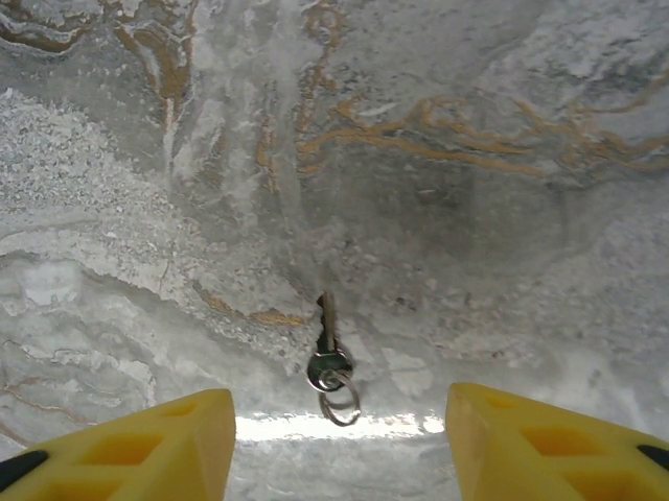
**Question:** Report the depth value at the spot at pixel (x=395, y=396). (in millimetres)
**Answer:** About 123 millimeters.

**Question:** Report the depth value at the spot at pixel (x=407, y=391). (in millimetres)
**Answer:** About 122 millimeters.

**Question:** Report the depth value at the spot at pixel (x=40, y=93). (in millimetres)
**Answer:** About 132 millimeters.

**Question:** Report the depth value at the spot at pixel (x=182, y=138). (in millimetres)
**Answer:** About 125 millimeters.

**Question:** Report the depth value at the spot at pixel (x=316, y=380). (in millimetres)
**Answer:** About 127 millimeters.

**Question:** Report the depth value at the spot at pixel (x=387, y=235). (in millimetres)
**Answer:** About 117 millimeters.

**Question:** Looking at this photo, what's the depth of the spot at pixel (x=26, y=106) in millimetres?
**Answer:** Looks like 134 millimeters.

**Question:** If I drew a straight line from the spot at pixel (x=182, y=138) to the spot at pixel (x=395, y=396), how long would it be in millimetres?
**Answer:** That's roughly 102 millimeters.

